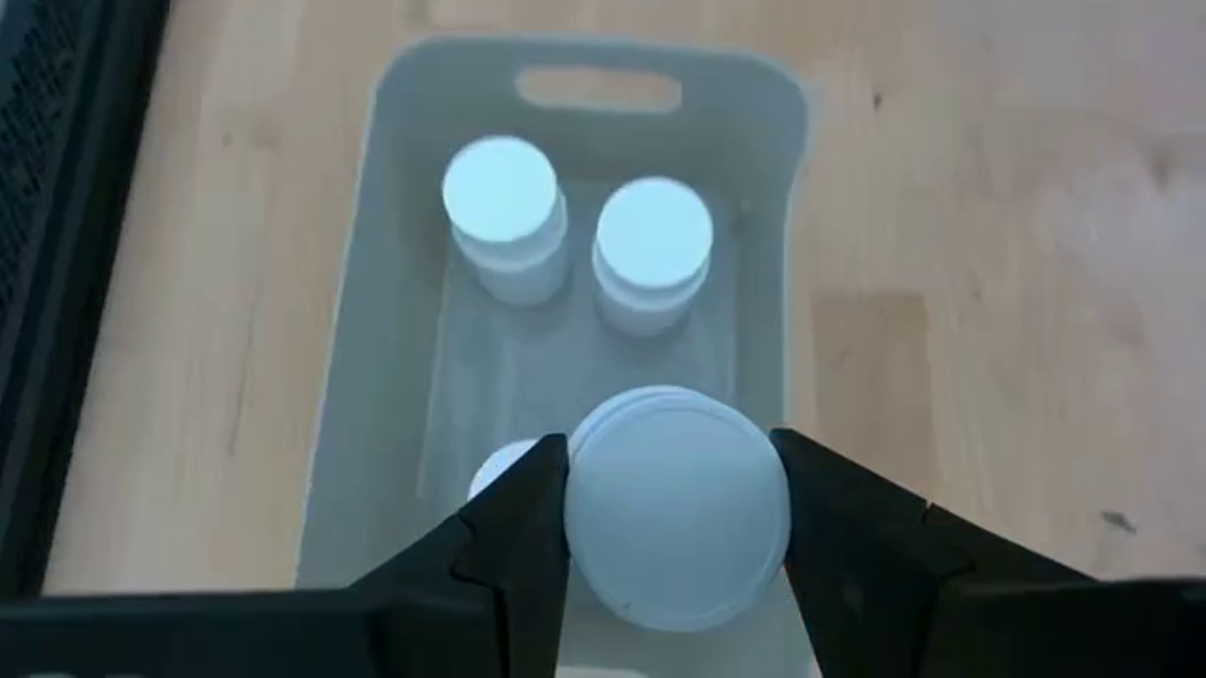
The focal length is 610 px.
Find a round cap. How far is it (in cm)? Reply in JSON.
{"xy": [675, 483], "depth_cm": 9.1}
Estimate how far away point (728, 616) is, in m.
0.09
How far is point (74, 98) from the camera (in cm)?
25.2
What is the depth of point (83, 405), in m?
0.24
